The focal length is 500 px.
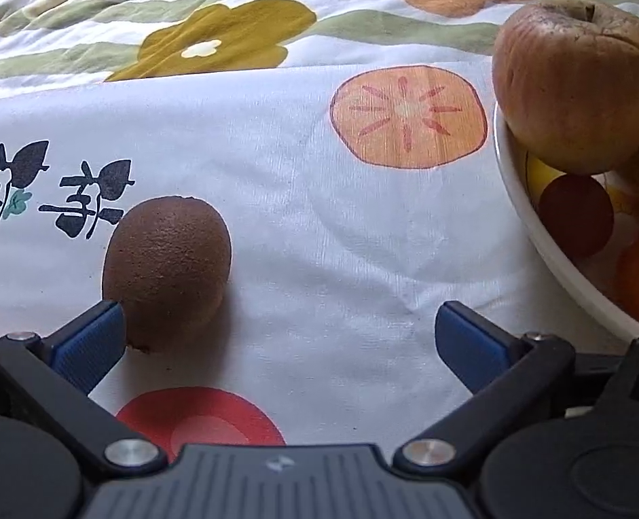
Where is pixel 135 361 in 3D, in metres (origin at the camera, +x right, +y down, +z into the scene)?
(-0.071, 0.041, 0.187)

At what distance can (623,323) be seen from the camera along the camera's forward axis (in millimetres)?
141

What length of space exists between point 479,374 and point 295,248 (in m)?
0.111

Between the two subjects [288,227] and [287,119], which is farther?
[287,119]

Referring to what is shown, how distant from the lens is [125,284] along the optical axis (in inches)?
6.71

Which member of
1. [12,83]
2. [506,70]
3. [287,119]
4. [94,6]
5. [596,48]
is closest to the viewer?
[596,48]

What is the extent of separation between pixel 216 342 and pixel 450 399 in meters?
0.089

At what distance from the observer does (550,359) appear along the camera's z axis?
3.55 inches

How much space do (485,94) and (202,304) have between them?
0.605 feet

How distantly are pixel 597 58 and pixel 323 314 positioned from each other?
0.134m

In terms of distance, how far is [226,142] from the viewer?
249mm

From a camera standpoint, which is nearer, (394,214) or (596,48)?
(596,48)

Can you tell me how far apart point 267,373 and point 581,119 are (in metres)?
0.140

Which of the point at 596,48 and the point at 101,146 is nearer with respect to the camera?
the point at 596,48

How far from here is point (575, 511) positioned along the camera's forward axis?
0.047m

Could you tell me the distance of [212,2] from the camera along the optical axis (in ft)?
2.198

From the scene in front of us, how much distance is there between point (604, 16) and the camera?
14.9 centimetres

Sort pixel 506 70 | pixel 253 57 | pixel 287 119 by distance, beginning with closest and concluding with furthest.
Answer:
1. pixel 506 70
2. pixel 287 119
3. pixel 253 57

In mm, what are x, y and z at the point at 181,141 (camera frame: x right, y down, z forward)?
(-72, -61, 253)

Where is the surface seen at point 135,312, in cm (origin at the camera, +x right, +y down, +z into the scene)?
(-6.3, 2.0, 16.8)

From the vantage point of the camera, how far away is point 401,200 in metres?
0.220

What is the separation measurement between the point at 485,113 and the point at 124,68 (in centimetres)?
54.7

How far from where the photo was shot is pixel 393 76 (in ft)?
0.881
